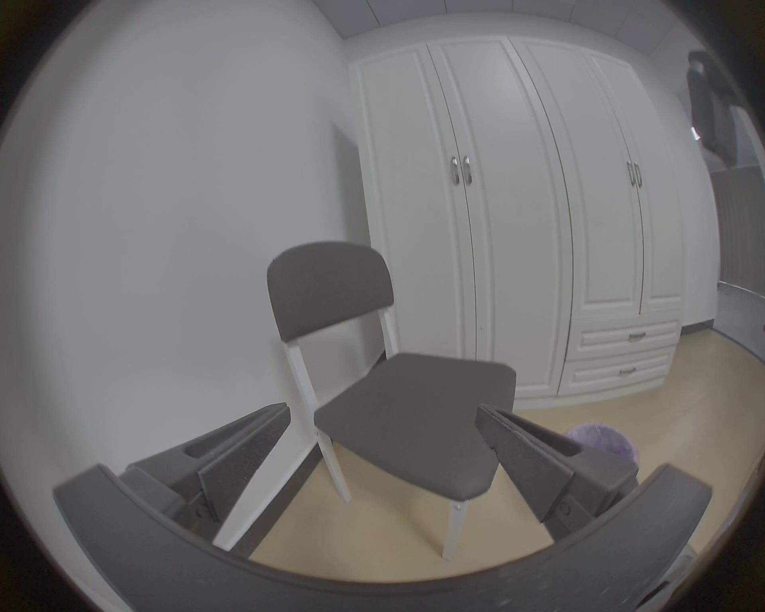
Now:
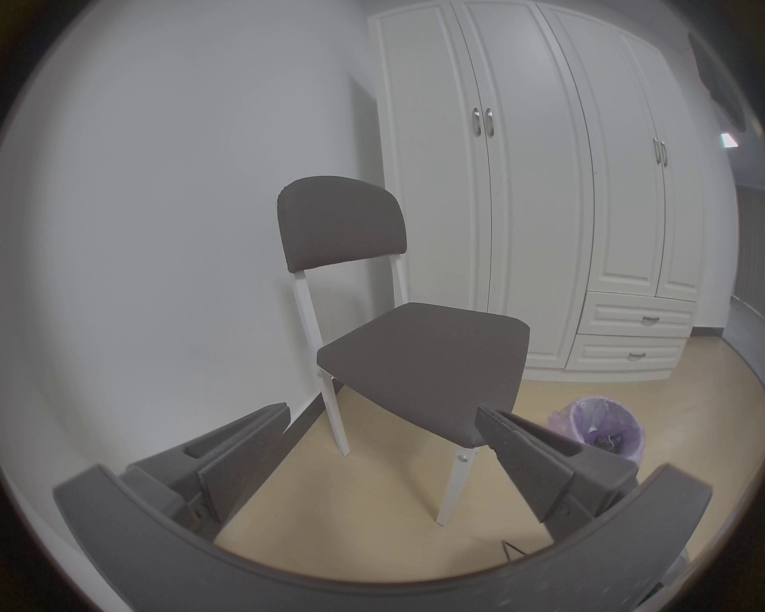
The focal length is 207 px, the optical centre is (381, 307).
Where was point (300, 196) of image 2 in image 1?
[289, 267]
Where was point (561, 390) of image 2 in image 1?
[556, 416]
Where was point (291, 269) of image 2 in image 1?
[283, 338]
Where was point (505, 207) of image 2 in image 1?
[485, 251]
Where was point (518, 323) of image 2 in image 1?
[505, 368]
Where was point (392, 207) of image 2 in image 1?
[378, 265]
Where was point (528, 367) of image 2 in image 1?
[521, 399]
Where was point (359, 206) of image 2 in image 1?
[346, 269]
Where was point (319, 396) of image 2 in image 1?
[316, 446]
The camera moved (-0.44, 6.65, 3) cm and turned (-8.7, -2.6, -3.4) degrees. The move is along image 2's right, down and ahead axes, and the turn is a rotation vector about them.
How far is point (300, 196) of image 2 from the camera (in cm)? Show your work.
In image 1: (289, 267)
Lens distortion: too large to triangulate
Depth ≈ 36.4 cm
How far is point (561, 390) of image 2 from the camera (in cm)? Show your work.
In image 1: (556, 416)
Lens distortion: too large to triangulate
Depth ≈ 70.5 cm
